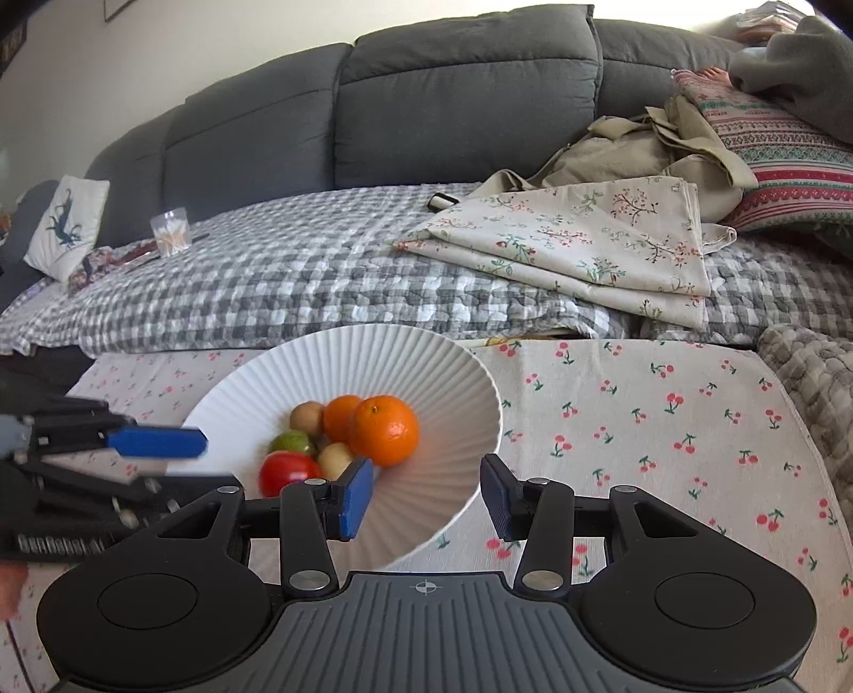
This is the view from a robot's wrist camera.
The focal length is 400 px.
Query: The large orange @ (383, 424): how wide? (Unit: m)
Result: 0.039 m
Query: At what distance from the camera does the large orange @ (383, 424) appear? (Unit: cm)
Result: 21.7 cm
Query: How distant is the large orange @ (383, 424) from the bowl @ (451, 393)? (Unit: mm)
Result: 53 mm
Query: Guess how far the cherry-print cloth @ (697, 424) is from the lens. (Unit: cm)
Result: 21.4 cm
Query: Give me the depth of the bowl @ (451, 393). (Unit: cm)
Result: 24.9 cm
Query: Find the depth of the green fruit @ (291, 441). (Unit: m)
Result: 0.233 m
